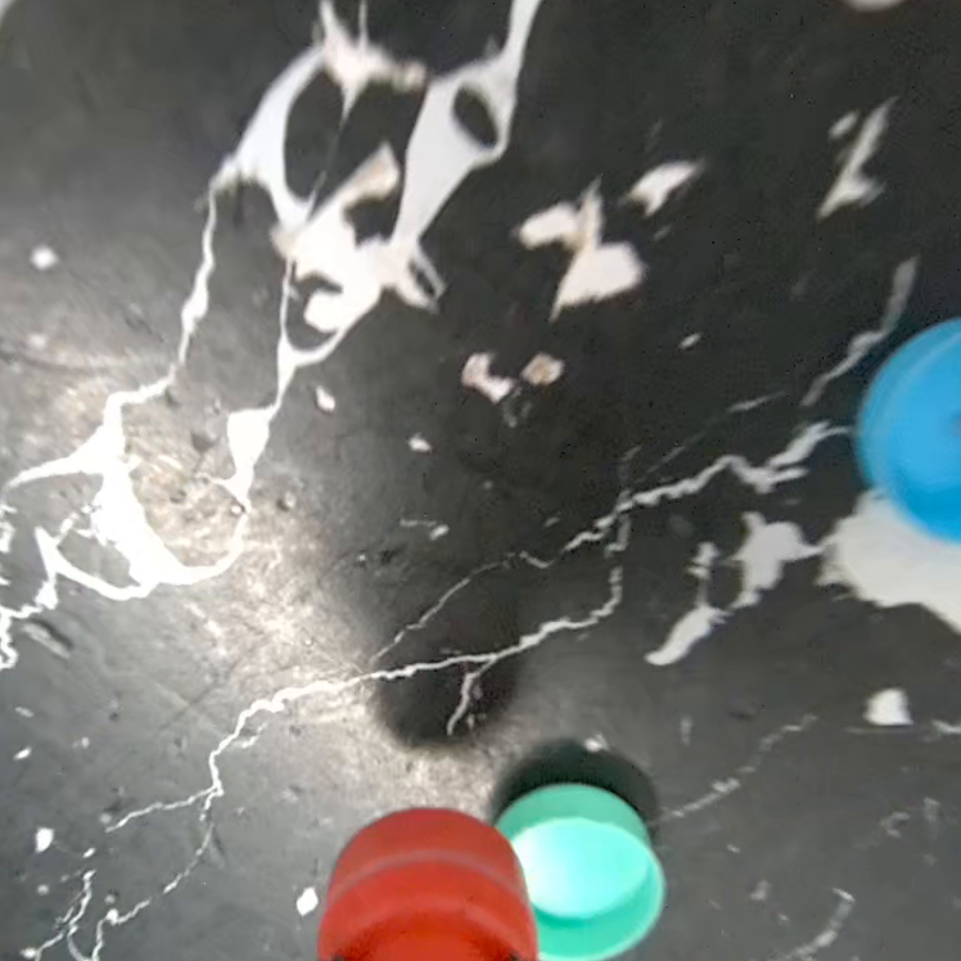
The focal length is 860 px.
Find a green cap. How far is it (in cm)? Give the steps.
Location: (576, 833)
Endpoints: (557, 785), (615, 955)
Size in the image = sqrt((615 - 557)^2 + (955 - 785)^2) = 180 px
True size: about 2.8 cm
Distance = focal length * true size / size in the image = 860 * 2.8 / 180 = 13.4 cm
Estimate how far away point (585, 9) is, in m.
0.099
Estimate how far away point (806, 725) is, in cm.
12.8
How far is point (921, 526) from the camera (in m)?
0.111
